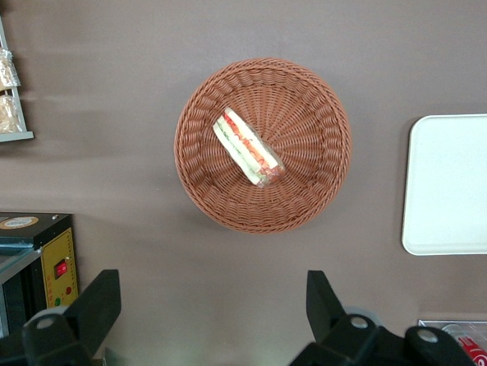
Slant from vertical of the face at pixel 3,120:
83 degrees
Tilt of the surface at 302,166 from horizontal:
2 degrees
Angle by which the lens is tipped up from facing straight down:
13 degrees
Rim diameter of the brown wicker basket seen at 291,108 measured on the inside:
27.5 centimeters
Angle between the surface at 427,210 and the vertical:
90 degrees
